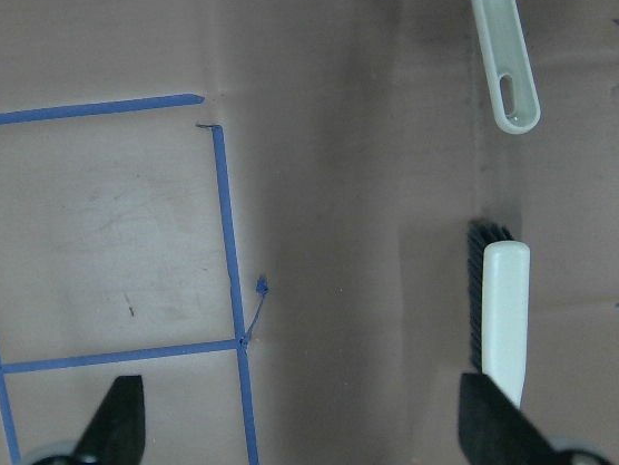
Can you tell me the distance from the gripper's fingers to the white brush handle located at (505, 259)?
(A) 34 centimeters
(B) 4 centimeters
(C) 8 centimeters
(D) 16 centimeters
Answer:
(A)
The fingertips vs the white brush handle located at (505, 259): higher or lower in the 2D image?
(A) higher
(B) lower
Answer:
(B)
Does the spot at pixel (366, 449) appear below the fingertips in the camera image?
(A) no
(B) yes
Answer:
(B)
